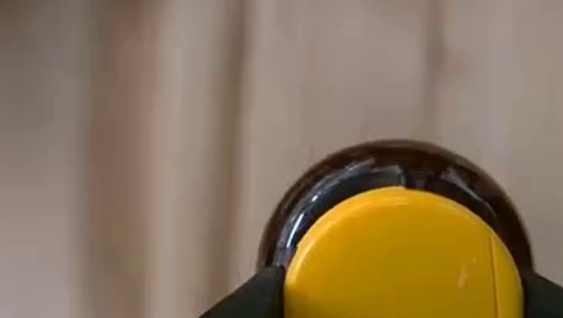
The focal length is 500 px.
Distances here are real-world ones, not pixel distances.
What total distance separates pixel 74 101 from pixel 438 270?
0.239 m

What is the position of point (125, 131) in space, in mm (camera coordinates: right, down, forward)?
(-77, -13, 270)

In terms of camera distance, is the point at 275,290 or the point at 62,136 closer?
the point at 275,290

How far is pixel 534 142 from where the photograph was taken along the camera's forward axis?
231mm

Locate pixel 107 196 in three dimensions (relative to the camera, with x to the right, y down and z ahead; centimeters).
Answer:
(-8.7, 2.0, 27.0)

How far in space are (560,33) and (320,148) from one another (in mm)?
131

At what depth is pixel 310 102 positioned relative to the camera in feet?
0.831

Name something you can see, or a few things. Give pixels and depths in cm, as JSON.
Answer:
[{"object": "amber bottle", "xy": [401, 303], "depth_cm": 8.2}]

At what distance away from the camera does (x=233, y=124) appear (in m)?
0.260

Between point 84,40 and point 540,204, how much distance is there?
0.244m

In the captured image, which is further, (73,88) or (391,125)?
(73,88)

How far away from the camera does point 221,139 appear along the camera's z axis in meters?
0.261

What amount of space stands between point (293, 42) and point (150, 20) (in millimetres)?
73

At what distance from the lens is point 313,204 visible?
0.370 feet

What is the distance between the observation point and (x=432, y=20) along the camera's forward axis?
244 mm

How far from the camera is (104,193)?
0.887 feet

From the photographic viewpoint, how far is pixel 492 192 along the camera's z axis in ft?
0.345
